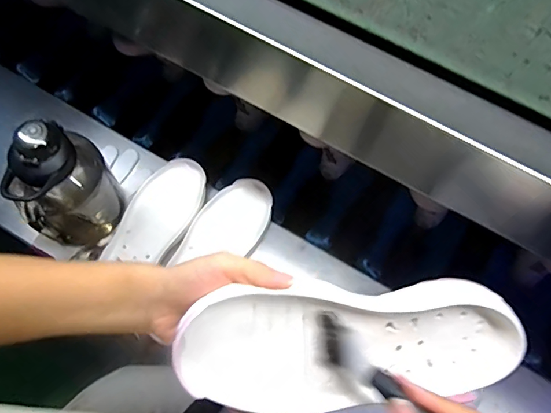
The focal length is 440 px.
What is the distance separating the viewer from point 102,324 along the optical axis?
0.320m

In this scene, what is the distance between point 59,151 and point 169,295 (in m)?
0.287

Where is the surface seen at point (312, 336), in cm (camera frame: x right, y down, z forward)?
(2.7, 9.7, 32.9)

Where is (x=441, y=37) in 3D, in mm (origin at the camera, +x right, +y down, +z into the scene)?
(130, -132, 351)

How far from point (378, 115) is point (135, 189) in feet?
1.282

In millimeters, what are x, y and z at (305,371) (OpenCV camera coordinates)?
(23, 125, 335)

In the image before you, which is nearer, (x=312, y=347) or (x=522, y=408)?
(x=312, y=347)

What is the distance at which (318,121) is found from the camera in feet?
2.313

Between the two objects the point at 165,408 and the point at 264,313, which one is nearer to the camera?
the point at 264,313

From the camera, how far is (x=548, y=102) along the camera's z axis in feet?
1.107

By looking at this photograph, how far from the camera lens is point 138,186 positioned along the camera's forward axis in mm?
673

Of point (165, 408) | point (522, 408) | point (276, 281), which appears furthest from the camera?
point (522, 408)

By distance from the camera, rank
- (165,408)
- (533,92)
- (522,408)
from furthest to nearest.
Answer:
(522,408) > (165,408) > (533,92)

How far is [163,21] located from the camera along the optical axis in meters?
0.557

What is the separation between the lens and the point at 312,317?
326 mm

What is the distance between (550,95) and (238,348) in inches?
11.85

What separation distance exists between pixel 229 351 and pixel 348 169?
0.507m

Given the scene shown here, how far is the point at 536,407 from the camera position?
2.095 feet

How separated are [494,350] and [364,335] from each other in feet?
0.360

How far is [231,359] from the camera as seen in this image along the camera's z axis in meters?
0.320

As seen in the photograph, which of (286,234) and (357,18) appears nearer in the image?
(357,18)

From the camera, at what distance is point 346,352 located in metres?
0.324

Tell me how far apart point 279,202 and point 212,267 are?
501 millimetres
